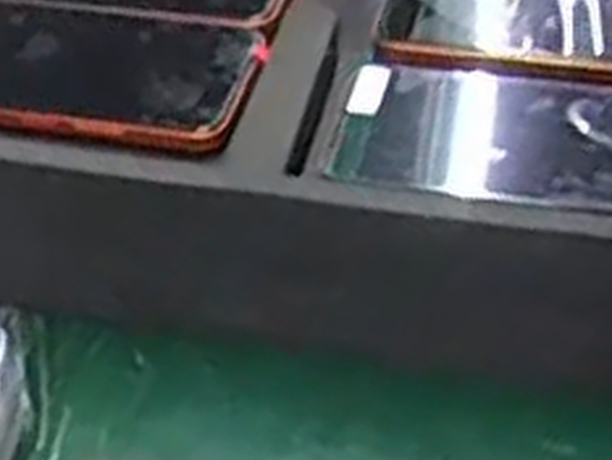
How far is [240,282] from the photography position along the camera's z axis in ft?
1.778

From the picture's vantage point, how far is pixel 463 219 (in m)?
0.502

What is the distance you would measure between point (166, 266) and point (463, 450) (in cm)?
12.0

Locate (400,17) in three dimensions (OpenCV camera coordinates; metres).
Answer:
(0.038, -0.085, 0.628)

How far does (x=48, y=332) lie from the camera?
1.866ft

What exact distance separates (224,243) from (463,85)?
0.391 ft

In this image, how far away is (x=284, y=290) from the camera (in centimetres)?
54.0

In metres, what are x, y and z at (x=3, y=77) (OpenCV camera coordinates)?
(-0.120, -0.060, 0.610)

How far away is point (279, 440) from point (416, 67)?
0.162 meters

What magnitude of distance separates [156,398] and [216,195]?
0.075 meters

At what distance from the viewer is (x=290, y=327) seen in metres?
0.550

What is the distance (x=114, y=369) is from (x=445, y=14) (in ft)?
0.655

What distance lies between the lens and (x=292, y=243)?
1.721ft

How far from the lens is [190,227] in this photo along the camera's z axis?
530mm

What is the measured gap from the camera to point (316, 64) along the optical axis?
0.581 m

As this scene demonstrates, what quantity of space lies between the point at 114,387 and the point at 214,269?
0.055 meters

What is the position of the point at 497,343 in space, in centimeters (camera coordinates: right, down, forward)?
(6.5, 3.8, 53.5)

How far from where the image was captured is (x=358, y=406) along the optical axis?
52.6 cm
